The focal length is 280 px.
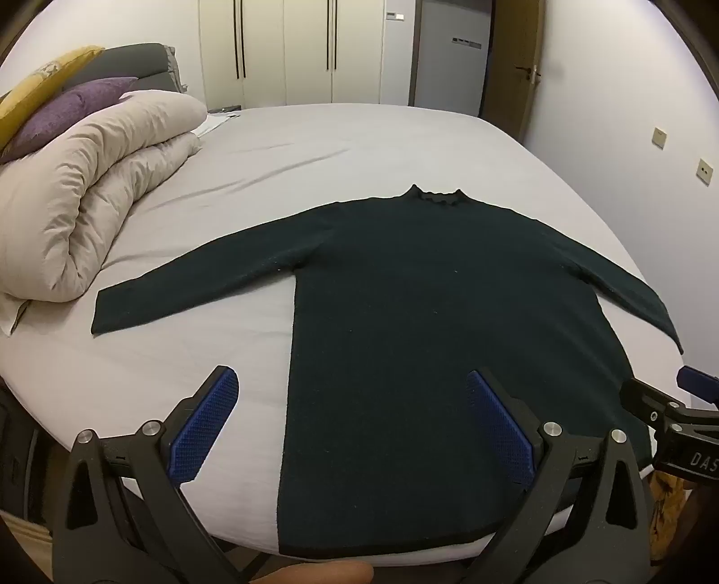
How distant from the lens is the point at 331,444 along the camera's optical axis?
249mm

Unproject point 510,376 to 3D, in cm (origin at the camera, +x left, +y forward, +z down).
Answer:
(-19.7, 29.8, 10.8)

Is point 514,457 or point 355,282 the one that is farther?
point 355,282

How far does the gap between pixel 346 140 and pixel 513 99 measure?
2429 mm

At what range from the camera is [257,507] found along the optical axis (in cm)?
20.3

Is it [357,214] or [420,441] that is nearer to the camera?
[420,441]

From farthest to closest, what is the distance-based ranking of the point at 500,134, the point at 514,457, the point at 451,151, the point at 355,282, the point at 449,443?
the point at 500,134, the point at 451,151, the point at 355,282, the point at 449,443, the point at 514,457

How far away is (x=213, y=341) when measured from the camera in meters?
0.33

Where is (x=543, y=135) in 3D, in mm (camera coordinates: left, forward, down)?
(-1751, 1821, -1415)

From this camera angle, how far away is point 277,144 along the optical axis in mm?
853

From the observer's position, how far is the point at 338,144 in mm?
847

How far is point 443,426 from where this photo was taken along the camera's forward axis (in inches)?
10.23

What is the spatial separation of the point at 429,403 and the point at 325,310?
177mm

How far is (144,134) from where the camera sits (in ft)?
1.69

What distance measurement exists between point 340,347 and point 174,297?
0.28m

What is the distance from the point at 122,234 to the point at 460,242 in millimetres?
753

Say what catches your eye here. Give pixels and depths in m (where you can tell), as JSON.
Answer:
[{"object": "rolled beige duvet", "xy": [90, 197]}, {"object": "door", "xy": [516, 67]}, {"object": "dark green long-sleeved sweater", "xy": [427, 314], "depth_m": 0.363}, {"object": "pale grey sheet", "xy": [314, 148], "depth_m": 0.813}]

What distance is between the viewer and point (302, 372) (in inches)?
12.05
